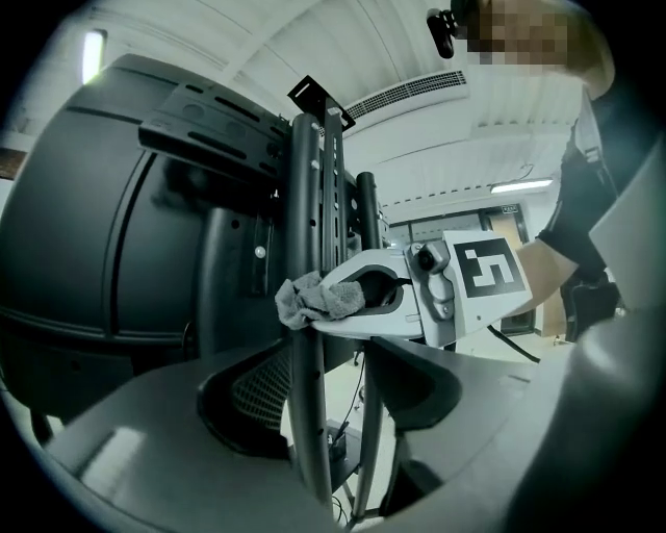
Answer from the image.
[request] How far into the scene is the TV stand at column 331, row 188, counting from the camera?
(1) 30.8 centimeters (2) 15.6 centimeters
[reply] 1
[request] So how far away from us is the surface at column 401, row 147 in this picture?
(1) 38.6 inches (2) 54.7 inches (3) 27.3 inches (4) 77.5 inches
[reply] 2
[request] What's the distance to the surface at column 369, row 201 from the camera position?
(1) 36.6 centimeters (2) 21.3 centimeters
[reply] 1
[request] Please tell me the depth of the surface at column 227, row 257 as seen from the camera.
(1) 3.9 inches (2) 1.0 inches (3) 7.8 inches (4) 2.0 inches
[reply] 3
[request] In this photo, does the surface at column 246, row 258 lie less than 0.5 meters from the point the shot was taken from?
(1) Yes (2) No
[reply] 1
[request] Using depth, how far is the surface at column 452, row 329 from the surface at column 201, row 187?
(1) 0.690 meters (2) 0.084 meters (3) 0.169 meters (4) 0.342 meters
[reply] 4
